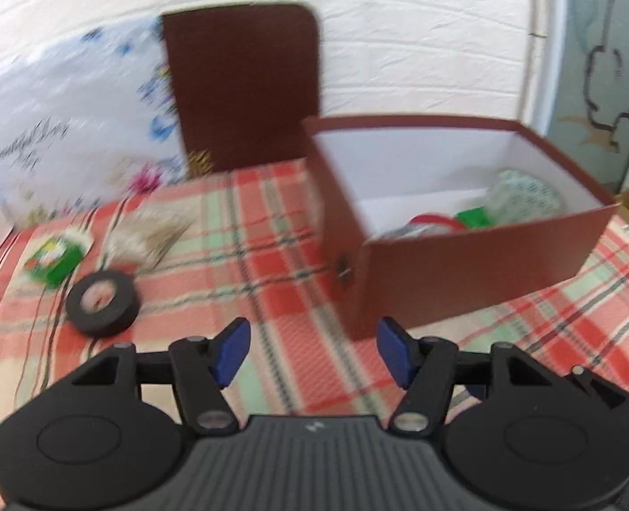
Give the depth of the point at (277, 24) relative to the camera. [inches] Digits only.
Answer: 14.1
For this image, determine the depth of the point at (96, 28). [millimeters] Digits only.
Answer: 281
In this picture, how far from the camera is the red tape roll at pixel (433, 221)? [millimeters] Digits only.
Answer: 325
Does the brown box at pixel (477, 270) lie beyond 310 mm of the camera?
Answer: nope
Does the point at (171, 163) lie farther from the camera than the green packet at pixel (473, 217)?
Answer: yep
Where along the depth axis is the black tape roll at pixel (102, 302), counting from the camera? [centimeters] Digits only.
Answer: 25.0
